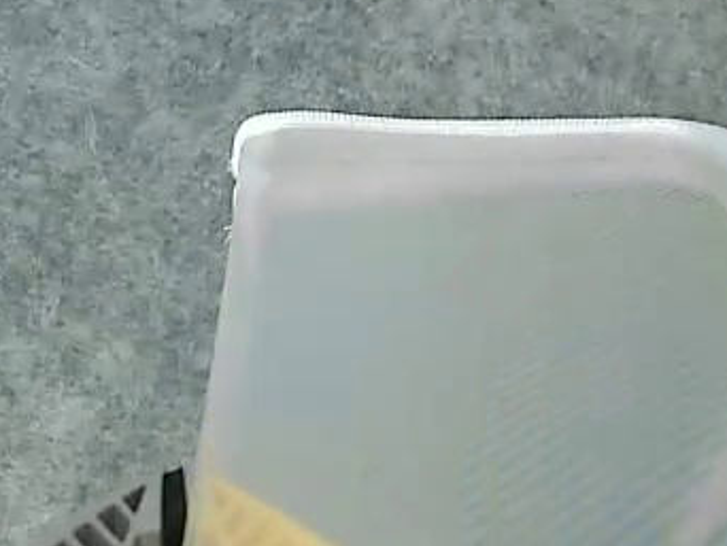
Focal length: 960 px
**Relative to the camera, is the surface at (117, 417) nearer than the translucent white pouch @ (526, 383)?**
No

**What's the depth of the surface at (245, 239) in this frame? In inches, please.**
Looks like 8.7 inches.

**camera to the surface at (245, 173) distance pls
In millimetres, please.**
241 millimetres from the camera.

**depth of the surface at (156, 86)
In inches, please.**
Close to 10.0 inches.

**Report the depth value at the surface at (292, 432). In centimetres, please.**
Close to 19.2 centimetres.

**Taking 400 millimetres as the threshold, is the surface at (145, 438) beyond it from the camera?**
No

